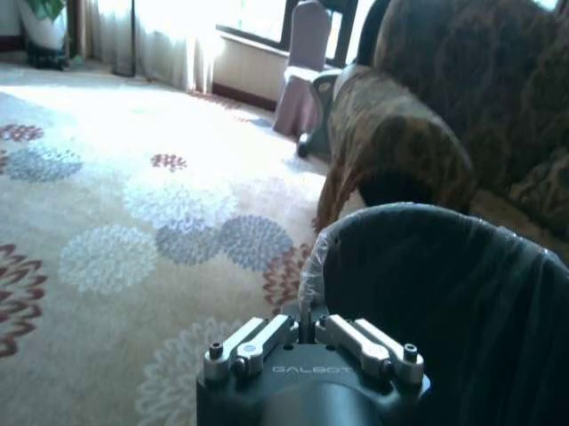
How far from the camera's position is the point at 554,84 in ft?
3.057

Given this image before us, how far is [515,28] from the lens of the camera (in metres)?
0.967

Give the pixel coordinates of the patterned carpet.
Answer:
[133, 223]

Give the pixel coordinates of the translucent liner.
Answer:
(313,265)

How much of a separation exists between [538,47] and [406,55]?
0.403 m

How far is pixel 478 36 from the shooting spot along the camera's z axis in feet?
3.298

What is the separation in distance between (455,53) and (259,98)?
1.850 meters

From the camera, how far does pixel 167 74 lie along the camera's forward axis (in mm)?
2547

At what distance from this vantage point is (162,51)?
2.501 meters

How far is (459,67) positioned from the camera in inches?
40.58

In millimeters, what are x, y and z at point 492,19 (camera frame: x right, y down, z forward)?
(697, -503, 985)

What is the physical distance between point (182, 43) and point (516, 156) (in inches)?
94.45

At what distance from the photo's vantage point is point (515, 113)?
0.968m

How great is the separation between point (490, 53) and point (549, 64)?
169 millimetres

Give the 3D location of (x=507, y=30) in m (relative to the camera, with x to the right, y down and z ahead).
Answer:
(0.744, -0.472, 0.977)

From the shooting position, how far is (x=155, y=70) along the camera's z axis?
2.557 metres

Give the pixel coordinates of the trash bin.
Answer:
(462, 301)
